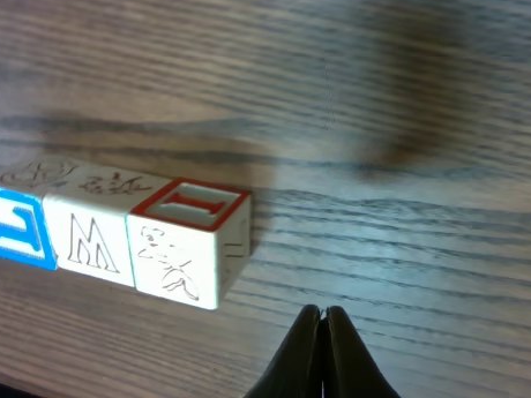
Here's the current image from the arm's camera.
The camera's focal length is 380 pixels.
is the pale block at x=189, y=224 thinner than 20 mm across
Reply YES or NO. NO.
